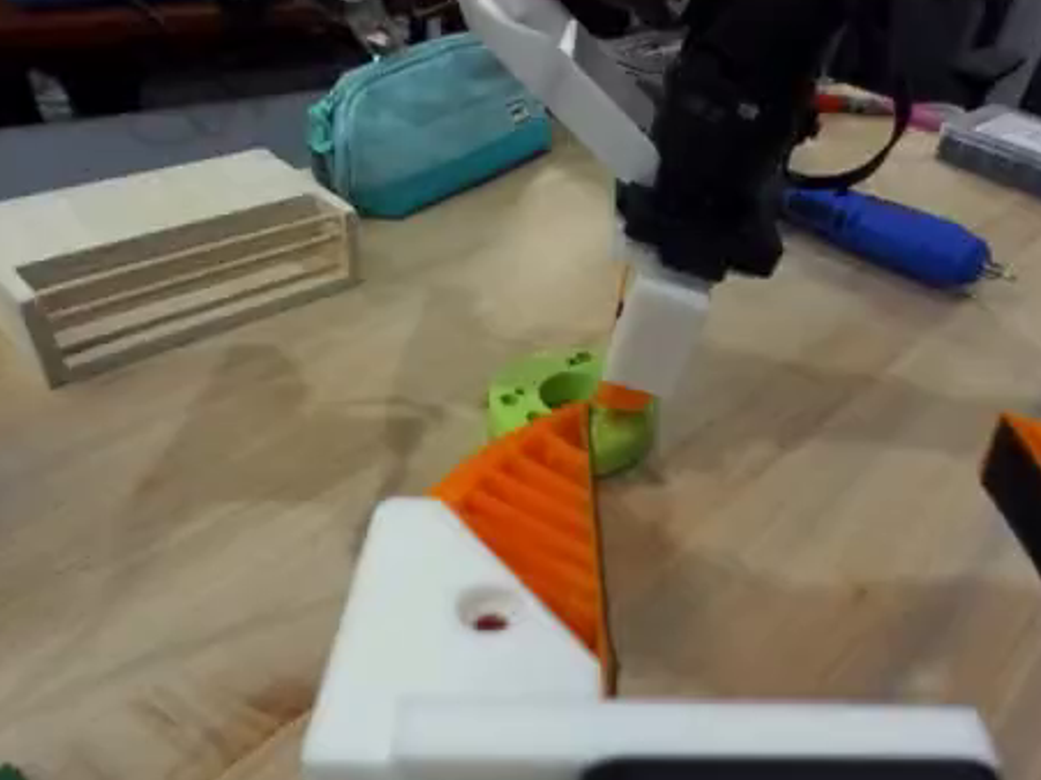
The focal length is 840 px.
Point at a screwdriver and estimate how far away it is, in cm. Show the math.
Position in the image: (896, 236)
Edges: (884, 266), (907, 208)
Size in pixels = sqrt((907 - 884)^2 + (266 - 208)^2) = 62 px
Actual size: about 4.4 cm
Depth = focal length * actual size / size in pixels = 840 * 4.4 / 62 = 59.6 cm
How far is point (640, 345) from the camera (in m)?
0.375
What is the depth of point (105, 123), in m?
1.339
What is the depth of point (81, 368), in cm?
43.3
